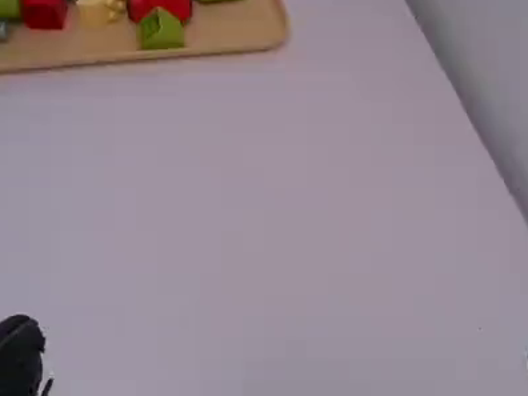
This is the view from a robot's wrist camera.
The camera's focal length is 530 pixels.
Which way is the green block near column 159, row 28 from the fingertips, left or right, and how far (m)?
=> Left 0.120 m
If the hand keeps moving straight where it points, how far until the fingertips are level with the green block near column 159, row 28 (m)?
=> 0.412 m
